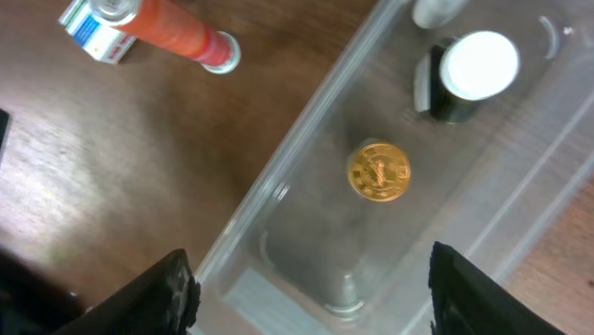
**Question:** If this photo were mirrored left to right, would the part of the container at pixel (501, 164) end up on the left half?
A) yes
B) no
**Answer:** A)

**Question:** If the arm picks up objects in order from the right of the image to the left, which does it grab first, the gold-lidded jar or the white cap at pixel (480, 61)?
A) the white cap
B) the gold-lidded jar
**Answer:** A)

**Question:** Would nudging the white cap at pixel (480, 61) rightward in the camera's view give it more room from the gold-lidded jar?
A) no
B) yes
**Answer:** B)

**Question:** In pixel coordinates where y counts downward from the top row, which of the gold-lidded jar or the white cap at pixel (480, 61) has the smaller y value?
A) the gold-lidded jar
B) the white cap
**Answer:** B)

